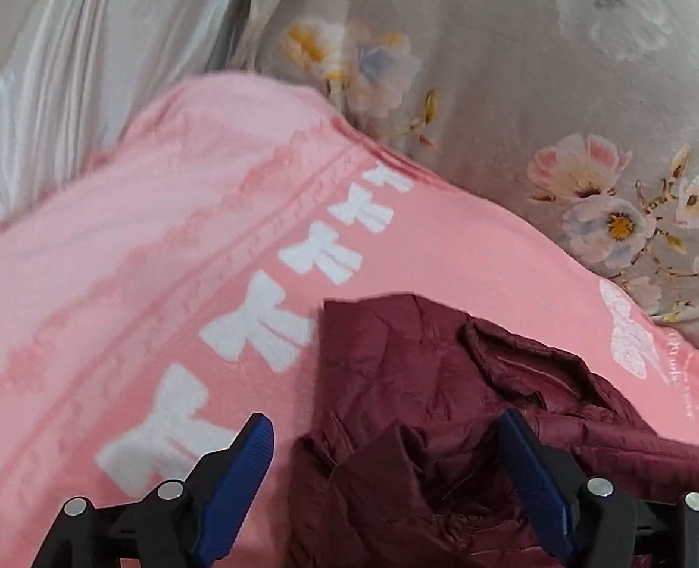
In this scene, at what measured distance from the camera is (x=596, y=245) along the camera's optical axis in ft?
2.266

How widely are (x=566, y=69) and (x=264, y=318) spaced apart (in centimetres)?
61.6

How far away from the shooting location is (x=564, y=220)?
68.8 cm

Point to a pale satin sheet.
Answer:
(104,49)

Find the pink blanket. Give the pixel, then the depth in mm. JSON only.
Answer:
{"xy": [85, 310], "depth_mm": 266}

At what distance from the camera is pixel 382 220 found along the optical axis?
582mm

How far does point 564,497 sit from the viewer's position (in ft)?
0.198

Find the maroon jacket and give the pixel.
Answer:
(443,501)

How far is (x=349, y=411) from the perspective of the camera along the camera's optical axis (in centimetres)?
28.1

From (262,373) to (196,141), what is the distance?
16.03 inches

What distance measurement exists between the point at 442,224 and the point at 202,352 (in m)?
0.468

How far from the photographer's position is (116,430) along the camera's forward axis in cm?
20.6

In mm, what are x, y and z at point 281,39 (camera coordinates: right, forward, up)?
(-147, 611, 493)

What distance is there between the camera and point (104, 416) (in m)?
0.209

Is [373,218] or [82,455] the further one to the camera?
[373,218]

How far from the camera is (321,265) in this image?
0.447 m

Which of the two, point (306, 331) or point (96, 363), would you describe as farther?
point (306, 331)

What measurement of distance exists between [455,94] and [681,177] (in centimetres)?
49.6

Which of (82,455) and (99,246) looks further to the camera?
(99,246)

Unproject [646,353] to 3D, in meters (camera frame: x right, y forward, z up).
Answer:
(0.638, 0.589, -0.136)
